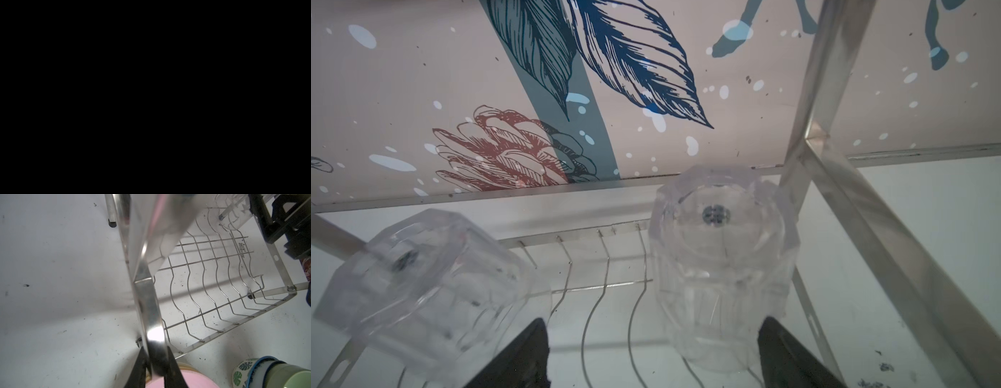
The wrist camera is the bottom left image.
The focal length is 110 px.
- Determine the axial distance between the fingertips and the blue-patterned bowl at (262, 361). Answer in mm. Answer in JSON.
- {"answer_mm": 55}
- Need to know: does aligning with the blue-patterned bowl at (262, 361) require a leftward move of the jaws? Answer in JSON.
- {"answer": false}
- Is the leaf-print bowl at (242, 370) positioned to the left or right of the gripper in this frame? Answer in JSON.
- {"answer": "right"}
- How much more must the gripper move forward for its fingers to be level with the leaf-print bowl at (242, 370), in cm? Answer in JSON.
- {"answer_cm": 5.4}
